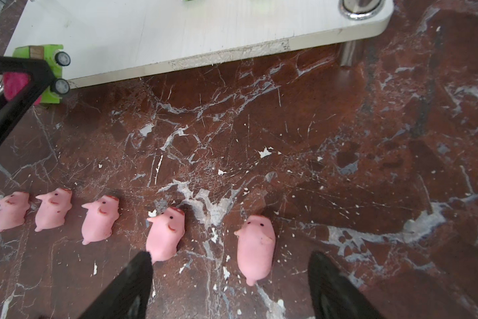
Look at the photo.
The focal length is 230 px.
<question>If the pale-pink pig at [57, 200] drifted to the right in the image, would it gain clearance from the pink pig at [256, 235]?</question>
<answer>no</answer>
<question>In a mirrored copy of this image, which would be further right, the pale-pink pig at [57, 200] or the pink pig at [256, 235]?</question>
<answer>the pale-pink pig</answer>
